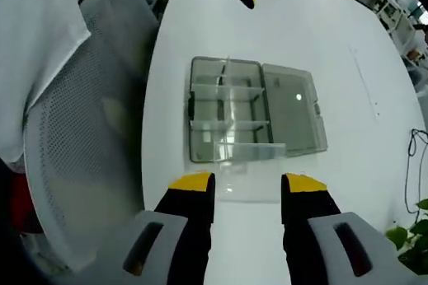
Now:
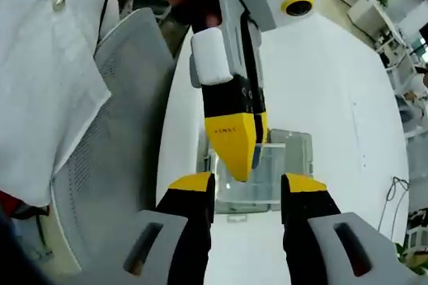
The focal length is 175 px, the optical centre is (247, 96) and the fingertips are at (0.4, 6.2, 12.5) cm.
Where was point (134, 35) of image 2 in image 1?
out of view
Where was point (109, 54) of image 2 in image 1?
[92, 7]
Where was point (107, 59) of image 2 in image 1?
[90, 13]
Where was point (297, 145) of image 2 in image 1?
[297, 84]
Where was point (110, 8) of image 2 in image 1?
out of view
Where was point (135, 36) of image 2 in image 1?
out of view
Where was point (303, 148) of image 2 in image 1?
[304, 88]
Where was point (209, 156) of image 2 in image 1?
[194, 89]
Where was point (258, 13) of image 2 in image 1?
out of view
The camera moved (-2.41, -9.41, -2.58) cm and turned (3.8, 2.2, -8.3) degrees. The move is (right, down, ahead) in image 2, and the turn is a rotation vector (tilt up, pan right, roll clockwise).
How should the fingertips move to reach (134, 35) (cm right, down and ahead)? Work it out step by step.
Same point in image 1: out of view, so can't triangulate
Estimated depth ≈ 21.5 cm
Right of the camera ≈ -17.3 cm
Down from the camera ≈ -9.5 cm
Offset = (right, down, depth) − fingertips = (-17.3, -9.5, 21.5) − (0.4, 6.2, 12.5) = (-17.7, -15.7, 9.0) cm
Between the fingers? no
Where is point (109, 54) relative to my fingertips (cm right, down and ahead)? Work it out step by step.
Same point in image 1: (92, 7)
Lens distortion: too large to triangulate
Estimated depth ≈ 17.6 cm
Right of the camera ≈ -18.7 cm
Down from the camera ≈ -5.7 cm
Offset = (right, down, depth) − fingertips = (-18.7, -5.7, 17.6) − (0.4, 6.2, 12.5) = (-19.1, -11.9, 5.1) cm
Between the fingers? no
